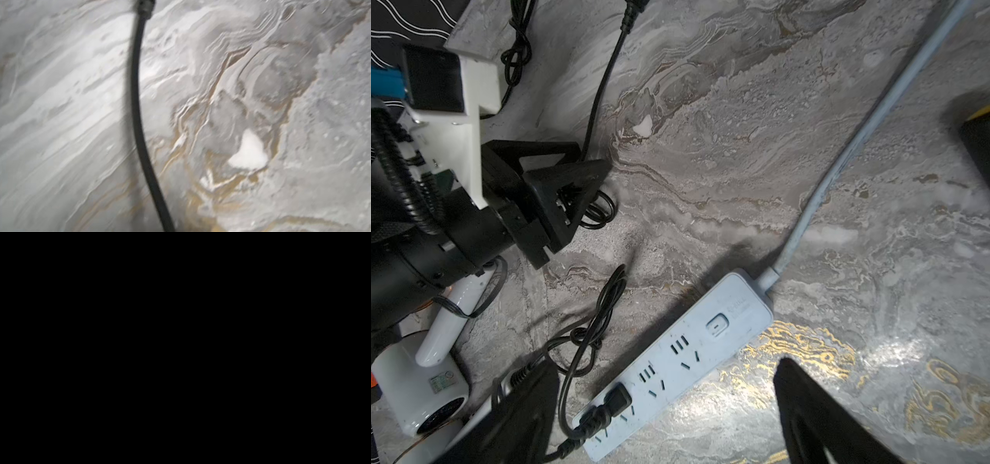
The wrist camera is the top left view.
does the camera sit more than 5.8 cm from the surface at x=245, y=190
Write 1 for yes and 0 for no.
Answer: 1
Estimate how far from the lens the surface at x=234, y=187 is. A rough figure will do.
Answer: 11 cm
The surface at x=207, y=21 farther than the surface at x=226, y=146 by? A rough figure will do.
Answer: 2 cm
distance the surface at x=226, y=146 and the surface at x=105, y=212
A rough figure will do.
Answer: 6 cm
Any idea how far the surface at x=207, y=21 is from the surface at x=245, y=190? A rough figure will do.
Answer: 9 cm
Need the closer of the surface at x=239, y=153 and the surface at x=105, y=212 to the camera.
Answer: the surface at x=105, y=212
